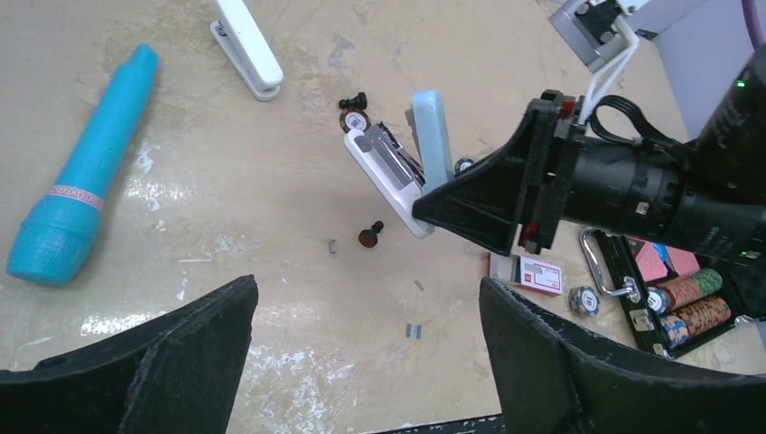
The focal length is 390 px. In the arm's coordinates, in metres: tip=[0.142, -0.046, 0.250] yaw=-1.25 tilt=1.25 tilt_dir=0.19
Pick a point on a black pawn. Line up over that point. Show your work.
Black pawn: at (368, 235)
Going straight down, the gripper lands at: (276, 337)
Offset right in the image ≈ 0.081 m
Offset up in the image ≈ 0.105 m
Image right, in the arm's axes = (cos(yaw), sin(yaw)) = (cos(-1.25), sin(-1.25)) = (0.315, -0.949)
Image up, in the arm's axes = (-sin(yaw), cos(yaw)) = (0.949, 0.315)
Move = offset right × image right + offset up × image up = 0.081 × (0.315, -0.949) + 0.105 × (0.949, 0.315) = (0.125, -0.044) m
New position = tip + move = (0.142, -0.046) + (0.125, -0.044) = (0.267, -0.090) m
Length of the move = √(0.125² + (-0.044)²) = 0.133 m
Already lined up (within 0.02 m)? 0.133 ≥ 0.02, so no
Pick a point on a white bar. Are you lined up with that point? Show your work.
White bar: at (387, 179)
Going straight down, the gripper lands at: (276, 337)
Offset right in the image ≈ 0.054 m
Offset up in the image ≈ 0.109 m
Image right, in the arm's axes = (cos(yaw), sin(yaw)) = (cos(-1.25), sin(-1.25)) = (0.315, -0.949)
Image up, in the arm's axes = (-sin(yaw), cos(yaw)) = (0.949, 0.315)
Move = offset right × image right + offset up × image up = 0.054 × (0.315, -0.949) + 0.109 × (0.949, 0.315) = (0.120, -0.017) m
New position = tip + move = (0.142, -0.046) + (0.120, -0.017) = (0.262, -0.063) m
Length of the move = √(0.120² + (-0.017)²) = 0.121 m
Lined up (within 0.02 m)? 0.121 ≥ 0.02, so no
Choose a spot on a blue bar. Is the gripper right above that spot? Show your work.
Blue bar: at (434, 135)
Going straight down, the gripper lands at: (276, 337)
Offset right in the image ≈ 0.070 m
Offset up in the image ≈ 0.125 m
Image right, in the arm's axes = (cos(yaw), sin(yaw)) = (cos(-1.25), sin(-1.25)) = (0.315, -0.949)
Image up, in the arm's axes = (-sin(yaw), cos(yaw)) = (0.949, 0.315)
Move = offset right × image right + offset up × image up = 0.070 × (0.315, -0.949) + 0.125 × (0.949, 0.315) = (0.141, -0.027) m
New position = tip + move = (0.142, -0.046) + (0.141, -0.027) = (0.283, -0.073) m
Length of the move = √(0.141² + (-0.027)²) = 0.144 m
Lined up (within 0.02 m)? 0.144 ≥ 0.02, so no
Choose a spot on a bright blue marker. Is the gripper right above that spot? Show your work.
Bright blue marker: at (85, 200)
Going straight down, the gripper lands at: (276, 337)
Offset right in the image ≈ -0.161 m
Offset up in the image ≈ 0.093 m
Image right, in the arm's axes = (cos(yaw), sin(yaw)) = (cos(-1.25), sin(-1.25)) = (0.315, -0.949)
Image up, in the arm's axes = (-sin(yaw), cos(yaw)) = (0.949, 0.315)
Move = offset right × image right + offset up × image up = -0.161 × (0.315, -0.949) + 0.093 × (0.949, 0.315) = (0.038, 0.182) m
New position = tip + move = (0.142, -0.046) + (0.038, 0.182) = (0.180, 0.136) m
Length of the move = √(0.038² + 0.182²) = 0.186 m
Lined up (within 0.02 m)? 0.186 ≥ 0.02, so no
